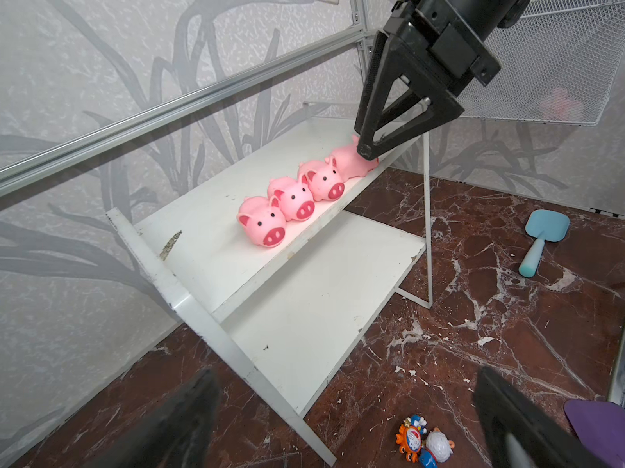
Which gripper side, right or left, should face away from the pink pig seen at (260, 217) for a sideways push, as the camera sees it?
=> Right
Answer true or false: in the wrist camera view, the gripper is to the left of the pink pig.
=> False
